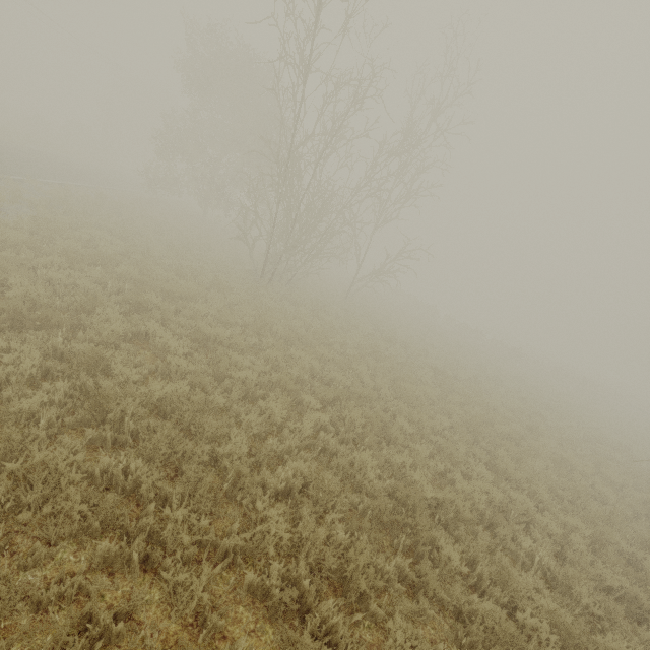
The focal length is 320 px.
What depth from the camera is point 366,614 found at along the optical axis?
3.91m

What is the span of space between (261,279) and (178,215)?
12261 millimetres

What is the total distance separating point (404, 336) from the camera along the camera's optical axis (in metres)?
19.6

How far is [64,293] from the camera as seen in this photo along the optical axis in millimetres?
7625

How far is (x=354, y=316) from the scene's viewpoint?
18234mm

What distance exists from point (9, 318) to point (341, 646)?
23.2ft

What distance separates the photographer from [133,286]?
9273 mm

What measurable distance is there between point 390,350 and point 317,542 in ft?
37.2

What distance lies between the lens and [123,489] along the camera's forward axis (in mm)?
3965

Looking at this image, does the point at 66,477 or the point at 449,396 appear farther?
the point at 449,396

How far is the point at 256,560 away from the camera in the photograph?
4008 millimetres

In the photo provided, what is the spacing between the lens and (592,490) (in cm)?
1009

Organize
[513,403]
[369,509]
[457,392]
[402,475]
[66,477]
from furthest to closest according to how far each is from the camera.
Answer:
[513,403]
[457,392]
[402,475]
[369,509]
[66,477]

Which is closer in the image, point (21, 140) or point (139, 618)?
point (139, 618)

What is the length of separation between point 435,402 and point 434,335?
14.8 metres

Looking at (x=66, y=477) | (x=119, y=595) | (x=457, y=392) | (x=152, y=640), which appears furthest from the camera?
(x=457, y=392)

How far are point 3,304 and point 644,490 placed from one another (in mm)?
19536

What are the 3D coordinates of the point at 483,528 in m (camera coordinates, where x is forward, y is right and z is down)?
(6.51, 3.18, 4.08)

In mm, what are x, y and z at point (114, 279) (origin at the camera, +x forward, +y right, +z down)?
(9336, -6054, -1298)

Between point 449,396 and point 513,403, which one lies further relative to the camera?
point 513,403

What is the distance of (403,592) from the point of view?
4.46 m

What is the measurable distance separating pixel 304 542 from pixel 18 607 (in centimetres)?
270
